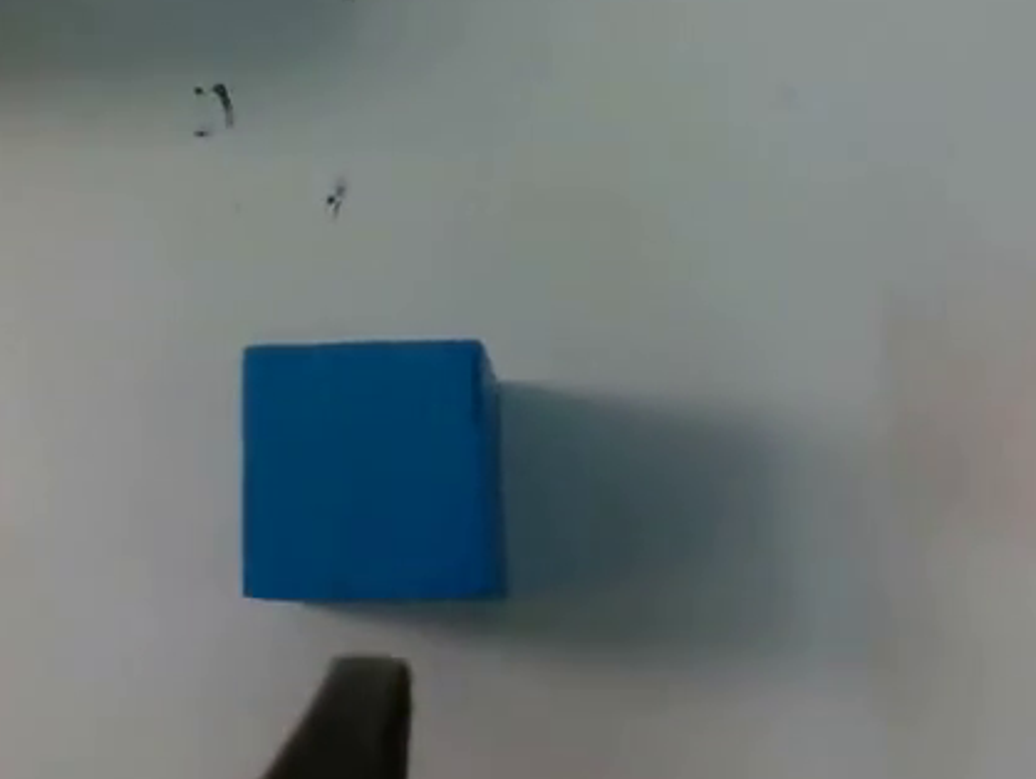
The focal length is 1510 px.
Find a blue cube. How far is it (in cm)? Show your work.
Position in the image: (368, 432)
Edges: (366, 342), (374, 598)
Apparent size = √((374 − 366)² + (598 − 342)²) = 256 px
Actual size ≈ 5.1 cm
Depth = focal length × actual size ÷ apparent size = 1510 × 5.1 ÷ 256 = 30.1 cm
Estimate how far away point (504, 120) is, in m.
0.364
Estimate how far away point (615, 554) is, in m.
0.339
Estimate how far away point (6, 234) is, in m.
0.369
